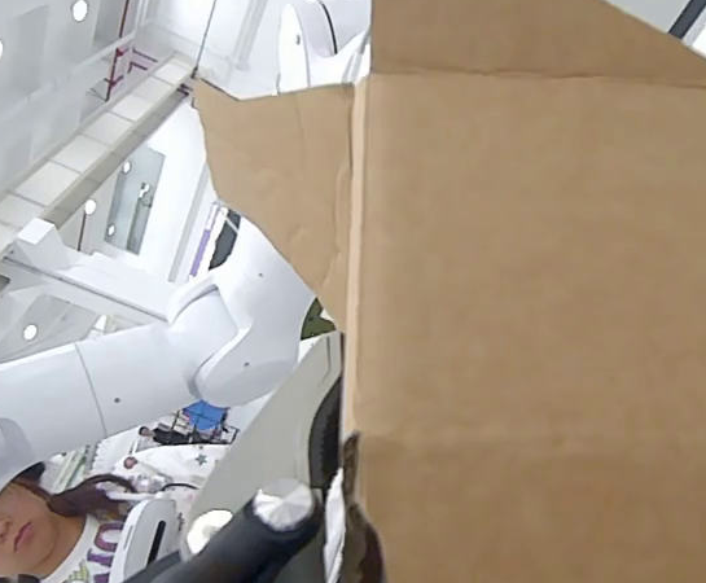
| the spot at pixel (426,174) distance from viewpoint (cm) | 9.8 |
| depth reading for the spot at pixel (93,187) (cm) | 646.6 |
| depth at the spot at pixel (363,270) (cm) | 8.4 |
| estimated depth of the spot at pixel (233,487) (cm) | 9.1 |
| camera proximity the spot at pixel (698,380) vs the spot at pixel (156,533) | spot at pixel (698,380) |
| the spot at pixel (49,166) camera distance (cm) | 649.4 |
